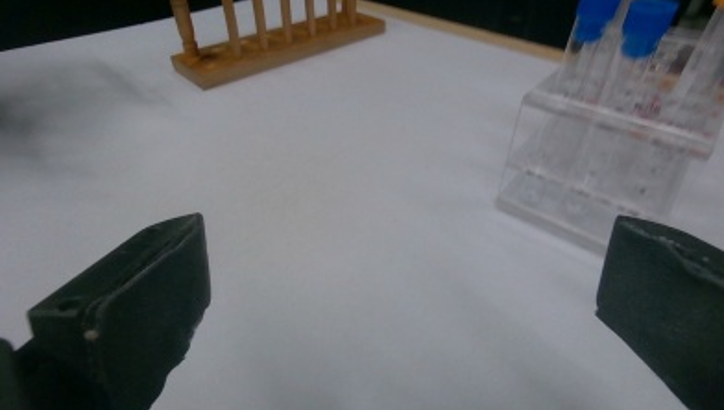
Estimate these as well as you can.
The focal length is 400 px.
Prompt: I'm trying to tell which is farther from the camera, the point at column 4, row 72 or the point at column 154, row 270.
Response: That would be the point at column 4, row 72.

Prompt: I'm trying to tell which is farther from the camera, the point at column 532, row 156 or the point at column 584, row 348.
Response: That would be the point at column 532, row 156.

Prompt: I'm trying to tell which is farther from the camera, the point at column 468, row 338 or the point at column 543, row 23.
Response: That would be the point at column 543, row 23.

Prompt: What's the distance from my viewpoint to the point at column 309, row 309?
Response: The camera is 0.188 m from the point at column 309, row 309.

